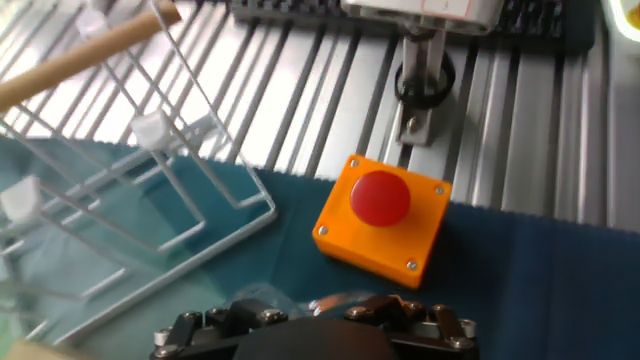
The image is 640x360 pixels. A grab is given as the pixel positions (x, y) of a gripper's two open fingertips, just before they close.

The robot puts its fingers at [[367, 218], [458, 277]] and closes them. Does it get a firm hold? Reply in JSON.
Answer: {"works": false, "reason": "blocked"}

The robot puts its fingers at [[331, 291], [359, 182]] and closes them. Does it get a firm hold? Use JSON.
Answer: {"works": false, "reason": "finger_hits_object"}

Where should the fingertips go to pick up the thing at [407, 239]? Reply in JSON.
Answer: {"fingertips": [[372, 285], [388, 174]]}

